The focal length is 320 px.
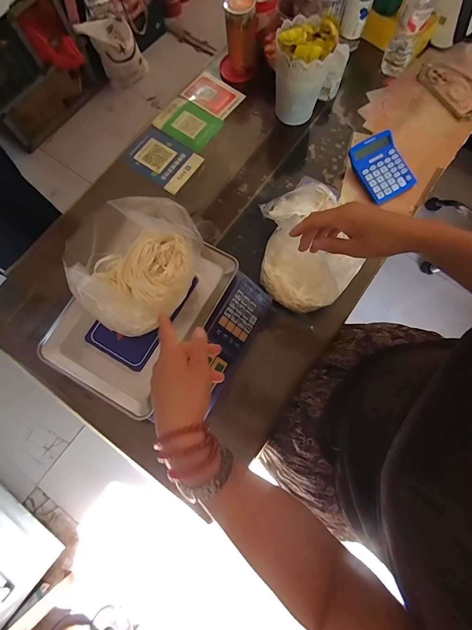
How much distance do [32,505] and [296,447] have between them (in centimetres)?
130.6

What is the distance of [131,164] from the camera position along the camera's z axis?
31.64 inches

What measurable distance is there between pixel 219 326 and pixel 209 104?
63.9cm

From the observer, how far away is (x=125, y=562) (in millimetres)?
1285

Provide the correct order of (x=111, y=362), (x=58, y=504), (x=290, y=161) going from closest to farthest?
(x=111, y=362), (x=290, y=161), (x=58, y=504)

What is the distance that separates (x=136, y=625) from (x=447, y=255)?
160.7cm

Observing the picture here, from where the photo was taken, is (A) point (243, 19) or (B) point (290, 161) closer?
(A) point (243, 19)

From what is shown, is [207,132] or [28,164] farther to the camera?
[28,164]

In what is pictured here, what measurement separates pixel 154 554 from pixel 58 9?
2498mm

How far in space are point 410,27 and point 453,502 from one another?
993 millimetres

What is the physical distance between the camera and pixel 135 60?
1773 mm

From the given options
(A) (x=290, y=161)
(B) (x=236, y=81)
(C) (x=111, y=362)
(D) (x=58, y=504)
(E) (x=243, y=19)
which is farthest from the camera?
(D) (x=58, y=504)

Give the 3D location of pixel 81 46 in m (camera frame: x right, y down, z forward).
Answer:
(-0.806, -1.402, 1.654)

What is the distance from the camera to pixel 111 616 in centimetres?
118.4

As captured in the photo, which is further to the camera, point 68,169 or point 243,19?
point 68,169

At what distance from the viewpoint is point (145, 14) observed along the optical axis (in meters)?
1.848

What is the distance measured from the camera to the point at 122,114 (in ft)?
5.839

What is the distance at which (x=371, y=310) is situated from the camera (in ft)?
5.196

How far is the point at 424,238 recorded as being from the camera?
0.357 m

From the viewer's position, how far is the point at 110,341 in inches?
22.33

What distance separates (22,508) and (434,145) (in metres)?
1.809

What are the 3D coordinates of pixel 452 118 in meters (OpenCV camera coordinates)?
(0.554, -0.503, 0.809)

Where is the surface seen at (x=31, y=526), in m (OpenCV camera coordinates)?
(-0.756, 0.782, 1.169)
